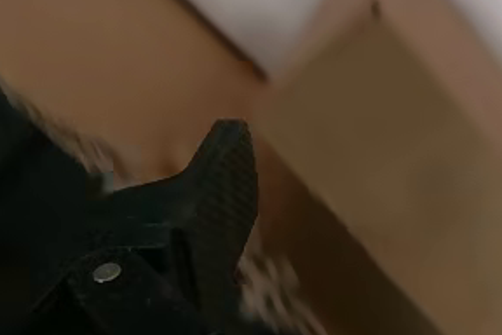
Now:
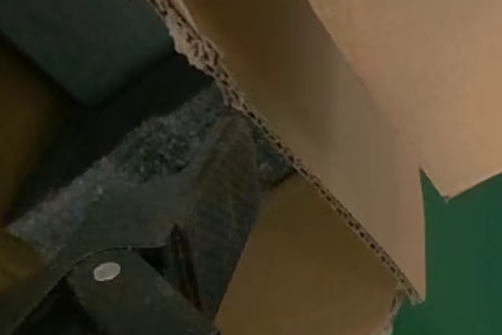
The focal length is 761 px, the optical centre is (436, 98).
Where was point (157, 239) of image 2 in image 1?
on the gripper
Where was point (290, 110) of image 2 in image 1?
out of view
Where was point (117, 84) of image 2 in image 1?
out of view
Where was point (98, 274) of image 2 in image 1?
on the gripper
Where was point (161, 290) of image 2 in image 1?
on the gripper
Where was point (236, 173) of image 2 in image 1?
on the gripper
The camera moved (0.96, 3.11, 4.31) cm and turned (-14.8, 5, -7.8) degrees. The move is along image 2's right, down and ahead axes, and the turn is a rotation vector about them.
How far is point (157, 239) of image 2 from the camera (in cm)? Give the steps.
In image 1: it moves with the camera, so can't triangulate
Depth ≈ 11.3 cm
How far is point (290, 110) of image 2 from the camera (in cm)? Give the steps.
In image 1: out of view, so can't triangulate
Depth ≈ 28.8 cm
